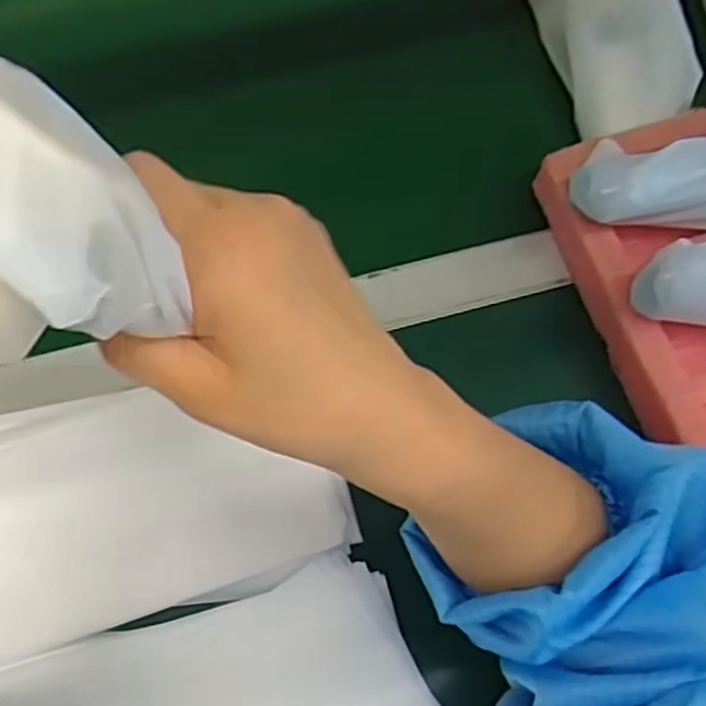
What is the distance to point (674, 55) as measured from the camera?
0.556 meters

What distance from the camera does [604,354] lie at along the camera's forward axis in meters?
0.494

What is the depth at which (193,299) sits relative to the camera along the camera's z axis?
0.212 m

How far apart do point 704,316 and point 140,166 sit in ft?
1.181

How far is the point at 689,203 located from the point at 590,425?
0.216 metres

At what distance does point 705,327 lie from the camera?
475 millimetres

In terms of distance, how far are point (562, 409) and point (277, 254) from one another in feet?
0.587

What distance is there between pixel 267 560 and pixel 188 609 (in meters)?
0.054

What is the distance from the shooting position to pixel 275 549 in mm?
406

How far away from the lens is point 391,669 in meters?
0.378

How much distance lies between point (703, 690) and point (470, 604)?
8.5cm

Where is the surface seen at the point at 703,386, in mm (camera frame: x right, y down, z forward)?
(196, 23, 461)

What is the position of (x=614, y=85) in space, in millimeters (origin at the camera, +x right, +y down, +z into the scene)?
(171, -178, 557)

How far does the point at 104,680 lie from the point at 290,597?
109mm

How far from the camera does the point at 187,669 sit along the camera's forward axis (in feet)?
1.209

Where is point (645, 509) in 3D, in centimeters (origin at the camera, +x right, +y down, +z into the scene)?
(11.0, 6.3, 30.0)

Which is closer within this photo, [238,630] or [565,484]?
[565,484]

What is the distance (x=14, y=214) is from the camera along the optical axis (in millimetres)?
147

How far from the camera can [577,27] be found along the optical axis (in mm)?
559
